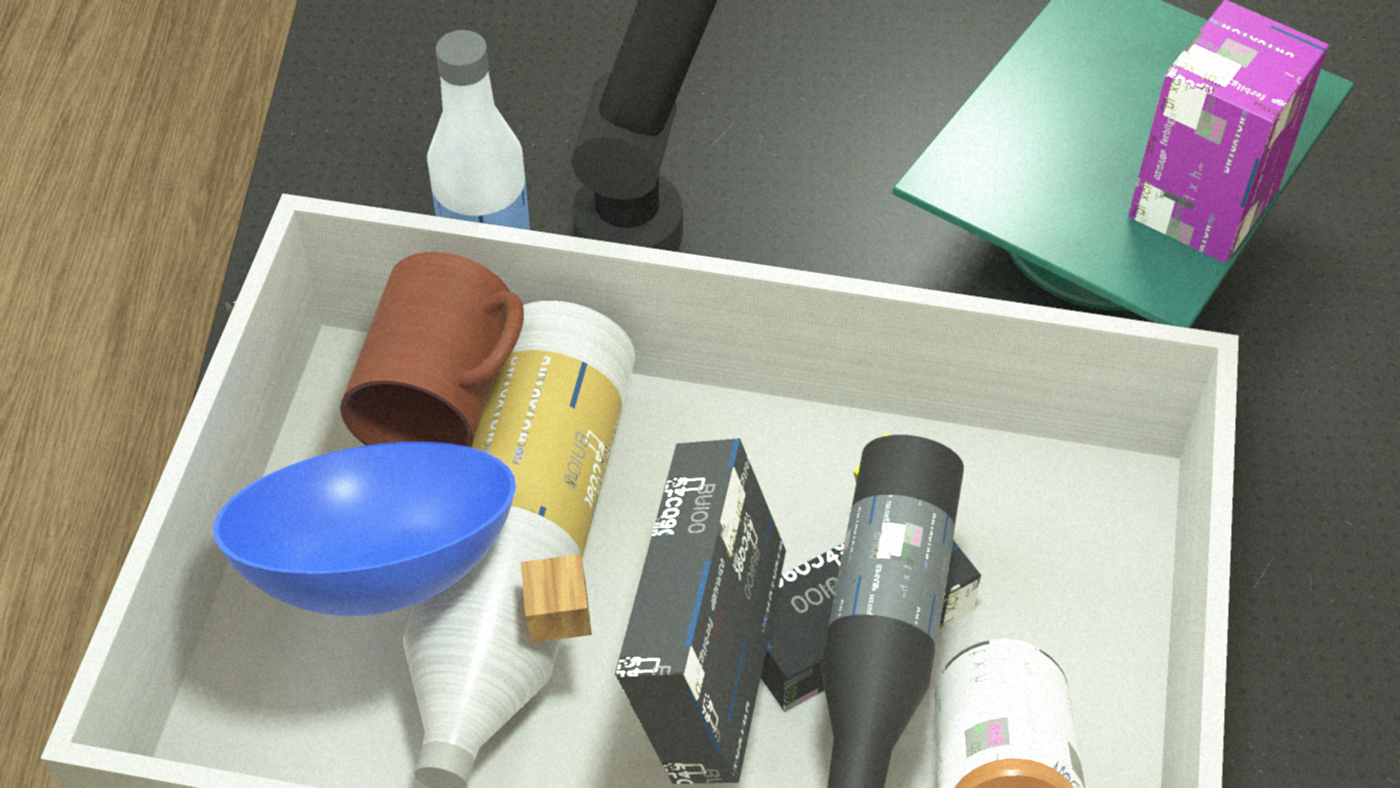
Prompt: Compute the depth of the bowl at 367,525 in camera coordinates.
[a] 22.0in
[b] 10.6in
[c] 45.8in
Response: c

Prompt: How far does the spot at pixel 750,108 lie from the point of view of this shot?
[a] 85.0in
[b] 57.8in
[c] 125.1in
[d] 184.1in
Response: b

Prompt: Compute the depth of the spot at pixel 548,703 in camera coordinates.
[a] 170.1in
[b] 46.1in
[c] 88.5in
[d] 326.8in
Response: b

